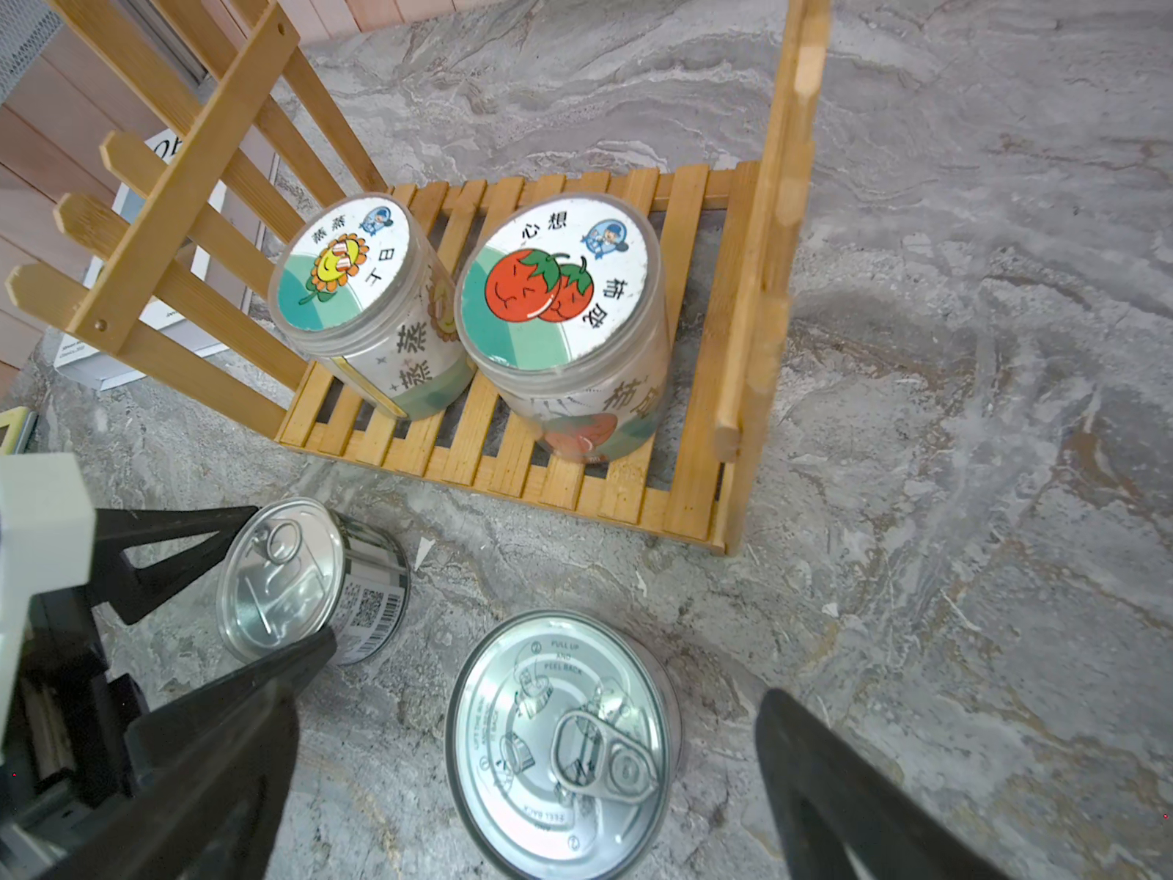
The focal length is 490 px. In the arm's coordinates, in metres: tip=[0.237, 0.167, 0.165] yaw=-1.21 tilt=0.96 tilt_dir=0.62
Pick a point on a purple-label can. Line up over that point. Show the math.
Purple-label can: at (562, 746)
Spot straight below the gripper: (606, 705)
Gap right in the picture ≈ -0.015 m
Gap up in the picture ≈ -0.011 m
Picture right, in the arm's axes = (cos(yaw), sin(yaw)) = (cos(-1.21), sin(-1.21)) = (0.353, -0.936)
Picture up, in the arm's axes = (-sin(yaw), cos(yaw)) = (0.936, 0.353)
Move = gap right × picture right + gap up × picture up = -0.015 × (0.353, -0.936) + (-0.011) × (0.936, 0.353) = (-0.016, 0.010) m
Target = tip + move = (0.237, 0.167) + (-0.016, 0.010) = (0.221, 0.177) m
Distance to move = √((-0.016)² + 0.010²) = 0.019 m
Lined up to begin with (within 0.02 m)? 0.019 < 0.02, so yes
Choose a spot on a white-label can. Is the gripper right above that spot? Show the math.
White-label can: at (276, 578)
Spot straight below the gripper: (606, 705)
Gap right in the picture ≈ -0.166 m
Gap up in the picture ≈ 0.050 m
Picture right, in the arm's axes = (cos(yaw), sin(yaw)) = (cos(-1.21), sin(-1.21)) = (0.353, -0.936)
Picture up, in the arm's axes = (-sin(yaw), cos(yaw)) = (0.936, 0.353)
Move = gap right × picture right + gap up × picture up = -0.166 × (0.353, -0.936) + 0.050 × (0.936, 0.353) = (-0.012, 0.173) m
Target = tip + move = (0.237, 0.167) + (-0.012, 0.173) = (0.225, 0.340) m
Distance to move = √((-0.012)² + 0.173²) = 0.173 m
Lined up (within 0.02 m)? 0.173 ≥ 0.02, so no
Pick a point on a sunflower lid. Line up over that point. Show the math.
Sunflower lid: at (342, 267)
Spot straight below the gripper: (606, 705)
Gap right in the picture ≈ -0.109 m
Gap up in the picture ≈ 0.174 m
Picture right, in the arm's axes = (cos(yaw), sin(yaw)) = (cos(-1.21), sin(-1.21)) = (0.353, -0.936)
Picture up, in the arm's axes = (-sin(yaw), cos(yaw)) = (0.936, 0.353)
Move = gap right × picture right + gap up × picture up = -0.109 × (0.353, -0.936) + 0.174 × (0.936, 0.353) = (0.124, 0.163) m
Target = tip + move = (0.237, 0.167) + (0.124, 0.163) = (0.361, 0.330) m
Distance to move = √(0.124² + 0.163²) = 0.205 m
Lined up to begin with (within 0.02 m)? 0.205 ≥ 0.02, so no
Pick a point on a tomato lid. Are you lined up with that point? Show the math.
Tomato lid: at (562, 289)
Spot straight below the gripper: (606, 705)
Gap right in the picture ≈ -0.001 m
Gap up in the picture ≈ 0.133 m
Picture right, in the arm's axes = (cos(yaw), sin(yaw)) = (cos(-1.21), sin(-1.21)) = (0.353, -0.936)
Picture up, in the arm's axes = (-sin(yaw), cos(yaw)) = (0.936, 0.353)
Move = gap right × picture right + gap up × picture up = -0.001 × (0.353, -0.936) + 0.133 × (0.936, 0.353) = (0.124, 0.048) m
Target = tip + move = (0.237, 0.167) + (0.124, 0.048) = (0.361, 0.215) m
Distance to move = √(0.124² + 0.048²) = 0.133 m
Lined up (within 0.02 m)? 0.133 ≥ 0.02, so no
